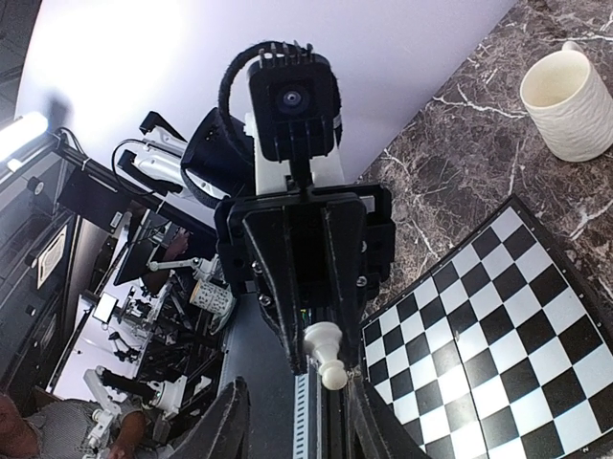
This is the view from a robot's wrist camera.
Q1. Is the cup at 554,107 rightward of where the gripper currently is?
(A) Yes (B) No
A1. (A)

Q2. how far do I still have to push forward to be even with the white pawn
(A) 0.02 meters (B) 0.04 meters
A2. (A)

Q3. how far till the fingertips are even with the cup at 554,107
(A) 0.20 meters (B) 0.10 meters (C) 0.38 meters (D) 0.05 meters
A3. (A)

